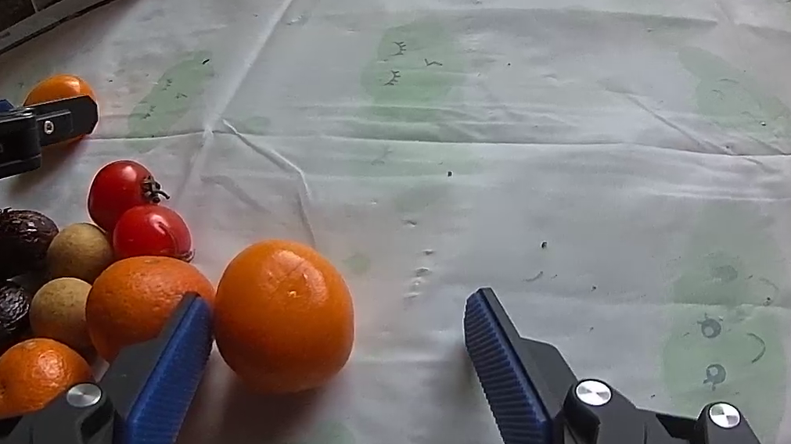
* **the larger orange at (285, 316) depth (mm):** 110
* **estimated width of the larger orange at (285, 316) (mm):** 35
